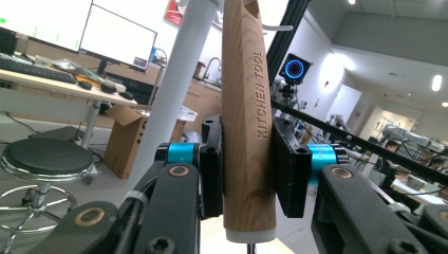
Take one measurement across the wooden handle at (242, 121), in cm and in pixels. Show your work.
Physical size ≈ 2.2 cm
Endpoints: (222, 122), (271, 121)
Size in pixels = √((271 - 222)² + (122 - 121)²) = 49 px
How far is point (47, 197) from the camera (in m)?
1.111
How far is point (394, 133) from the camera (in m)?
2.604
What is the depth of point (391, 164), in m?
3.359
